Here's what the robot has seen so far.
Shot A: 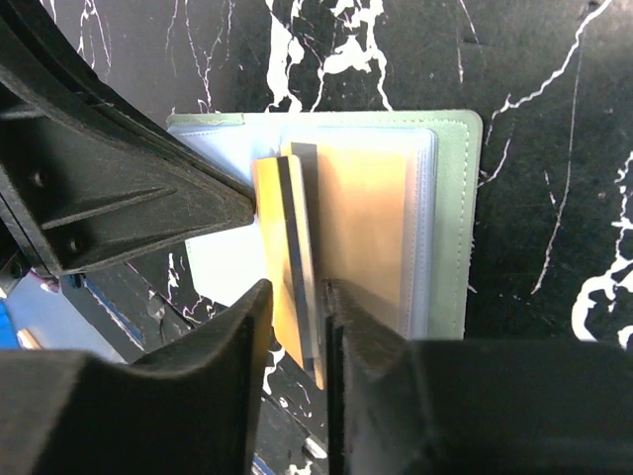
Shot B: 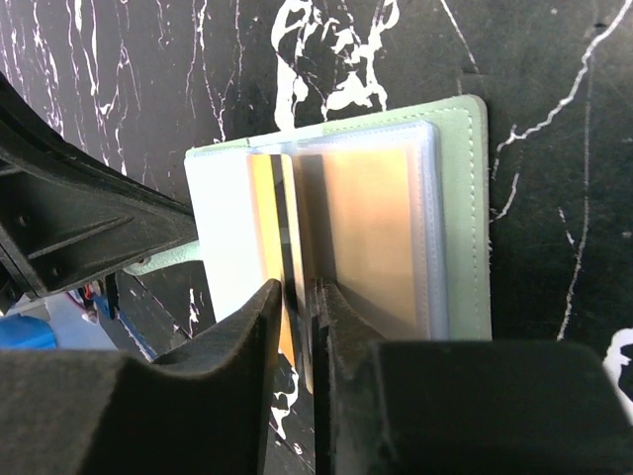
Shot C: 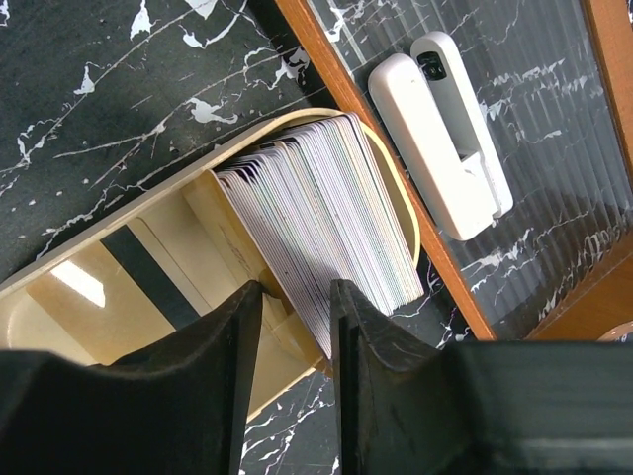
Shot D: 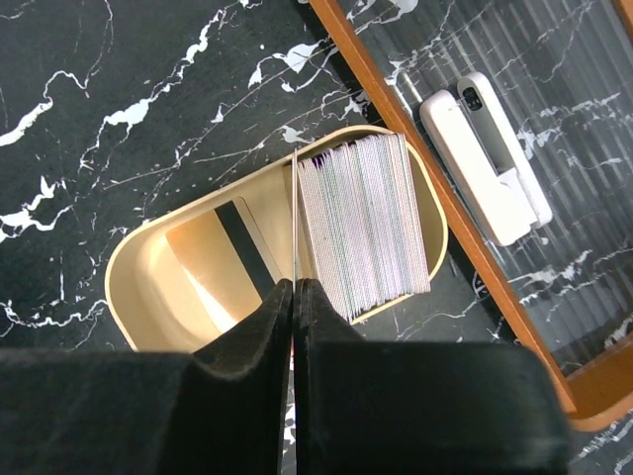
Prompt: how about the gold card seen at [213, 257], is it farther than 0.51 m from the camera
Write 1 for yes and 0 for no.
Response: 0

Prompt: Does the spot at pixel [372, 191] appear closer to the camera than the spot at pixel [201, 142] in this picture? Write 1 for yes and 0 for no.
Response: 1

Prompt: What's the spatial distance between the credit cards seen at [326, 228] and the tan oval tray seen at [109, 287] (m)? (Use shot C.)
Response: 0.102 m

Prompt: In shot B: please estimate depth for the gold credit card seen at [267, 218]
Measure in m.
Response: 0.164 m

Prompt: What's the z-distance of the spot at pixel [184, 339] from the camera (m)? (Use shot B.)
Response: 0.289 m

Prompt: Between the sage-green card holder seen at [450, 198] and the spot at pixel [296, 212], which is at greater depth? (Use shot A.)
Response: The spot at pixel [296, 212]

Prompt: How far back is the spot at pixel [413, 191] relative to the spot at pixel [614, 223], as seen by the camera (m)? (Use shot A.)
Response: 0.029 m

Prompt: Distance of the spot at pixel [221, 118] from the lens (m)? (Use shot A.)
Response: 0.180 m

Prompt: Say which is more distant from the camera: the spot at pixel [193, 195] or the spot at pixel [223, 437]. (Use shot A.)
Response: The spot at pixel [193, 195]

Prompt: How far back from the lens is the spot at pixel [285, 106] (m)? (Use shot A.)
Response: 0.157 m

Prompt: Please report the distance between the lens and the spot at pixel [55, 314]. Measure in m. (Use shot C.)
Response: 0.165 m

